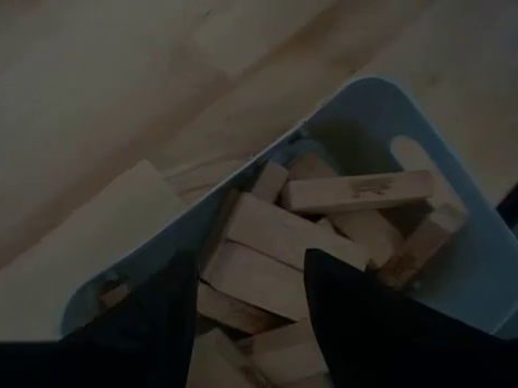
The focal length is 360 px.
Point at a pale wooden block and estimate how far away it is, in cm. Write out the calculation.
Position in the image: (265, 227)
Opposite edges: (288, 263), (308, 220)
Span in pixels = √((308 − 288)² + (263 − 220)²) = 47 px
Physical span ≈ 2.4 cm
Distance = focal length × physical span ÷ span in pixels = 360 × 2.4 ÷ 47 = 18.4 cm
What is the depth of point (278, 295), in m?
0.181
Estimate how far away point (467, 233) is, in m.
0.189
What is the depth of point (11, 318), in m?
0.208
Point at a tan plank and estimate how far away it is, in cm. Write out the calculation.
Position in the image: (380, 191)
Opposite edges: (282, 199), (432, 186)
Span in pixels = √((432 − 282)² + (199 − 186)²) = 151 px
Physical span ≈ 8.0 cm
Distance = focal length × physical span ÷ span in pixels = 360 × 8.0 ÷ 151 = 19.1 cm
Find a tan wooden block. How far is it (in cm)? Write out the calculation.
Position in the image: (444, 221)
Opposite edges: (410, 235), (431, 256)
Span in pixels = √((431 − 410)² + (256 − 235)²) = 30 px
Physical span ≈ 1.6 cm
Distance = focal length × physical span ÷ span in pixels = 360 × 1.6 ÷ 30 = 19.2 cm
